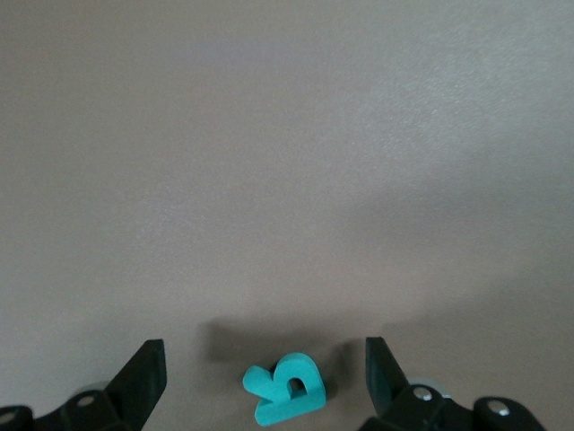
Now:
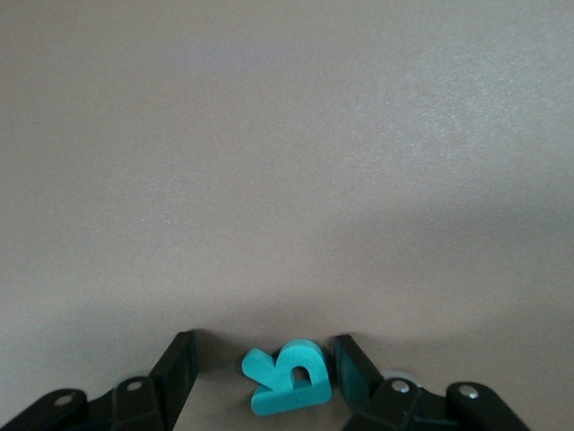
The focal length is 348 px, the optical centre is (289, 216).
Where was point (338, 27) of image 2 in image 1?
[297, 69]
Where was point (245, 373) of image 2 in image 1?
[245, 387]
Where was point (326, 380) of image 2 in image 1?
[320, 388]
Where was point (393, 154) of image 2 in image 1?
[358, 179]
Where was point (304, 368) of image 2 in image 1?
[299, 379]
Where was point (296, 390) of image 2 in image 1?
[293, 399]
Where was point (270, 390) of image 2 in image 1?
[270, 401]
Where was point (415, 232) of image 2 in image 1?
[386, 246]
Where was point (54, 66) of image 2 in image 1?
[46, 130]
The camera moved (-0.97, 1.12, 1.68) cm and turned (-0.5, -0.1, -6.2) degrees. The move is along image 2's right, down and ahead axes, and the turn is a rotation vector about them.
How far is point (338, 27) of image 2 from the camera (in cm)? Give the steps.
Same point in image 1: (297, 69)
Lens distortion: small
With the camera's turn undone = (297, 69) rotated by (0.5, 0.1, 6.2) degrees = (314, 67)
Parallax in y = 67 − 27 = 40 px
Pixels from centre = 67 − 216 = -149 px
Depth = (focal length × move down − pixels from centre × move ahead) / parallax = (348 × 1.12 − (-149) × 1.68) / 40 = (389.76 − (-250.32)) / 40 = 640.08 / 40 = 16.0 cm
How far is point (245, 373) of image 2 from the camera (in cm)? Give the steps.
Same point in image 1: (245, 387)
Lens distortion: small
With the camera's turn undone = (245, 387) rotated by (0.5, 0.1, 6.2) degrees = (228, 378)
Parallax in x = 228 − 245 = -17 px
Pixels from centre = 228 − 289 = -61 px
Depth = (focal length × move right − pixels from centre × move ahead) / parallax = (348 × (-0.97) − (-61) × 1.68) / (-17) = (-337.56 − (-102.48)) / (-17) = -235.08 / (-17) = 13.8 cm
